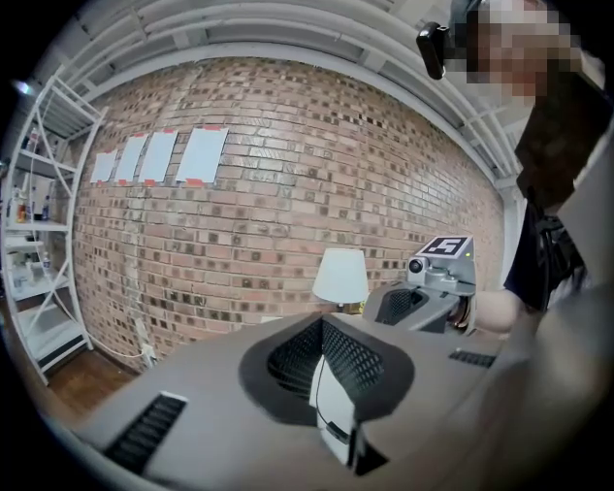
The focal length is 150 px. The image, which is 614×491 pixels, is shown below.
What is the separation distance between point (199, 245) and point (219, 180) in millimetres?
309

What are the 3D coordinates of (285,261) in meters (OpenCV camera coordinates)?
(-0.097, 0.073, 0.665)

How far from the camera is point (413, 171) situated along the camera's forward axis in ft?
2.563

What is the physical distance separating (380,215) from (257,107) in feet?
2.985

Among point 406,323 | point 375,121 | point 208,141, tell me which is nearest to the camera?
point 406,323

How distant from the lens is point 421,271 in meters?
0.150

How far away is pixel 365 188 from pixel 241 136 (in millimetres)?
696

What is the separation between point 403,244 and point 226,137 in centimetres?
114.4

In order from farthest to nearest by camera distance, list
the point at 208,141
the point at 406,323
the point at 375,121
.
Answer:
the point at 375,121 → the point at 208,141 → the point at 406,323

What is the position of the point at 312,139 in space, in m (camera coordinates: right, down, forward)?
(0.023, -0.548, 0.651)

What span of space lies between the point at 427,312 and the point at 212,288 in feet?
2.470

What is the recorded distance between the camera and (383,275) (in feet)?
2.518

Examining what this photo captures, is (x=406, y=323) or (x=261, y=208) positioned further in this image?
(x=261, y=208)

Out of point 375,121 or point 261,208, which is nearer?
point 261,208

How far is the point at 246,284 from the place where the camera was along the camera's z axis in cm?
63.7

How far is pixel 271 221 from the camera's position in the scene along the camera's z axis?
0.643 metres

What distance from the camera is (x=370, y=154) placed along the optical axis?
714mm

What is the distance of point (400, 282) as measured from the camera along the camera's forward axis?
0.557 ft

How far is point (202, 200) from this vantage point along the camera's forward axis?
578 millimetres

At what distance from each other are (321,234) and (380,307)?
571 millimetres

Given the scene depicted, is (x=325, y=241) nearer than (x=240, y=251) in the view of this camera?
No

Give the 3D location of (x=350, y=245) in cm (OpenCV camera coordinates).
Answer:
(22.0, -0.2, 71.9)

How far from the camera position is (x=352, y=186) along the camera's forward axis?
2.310 ft
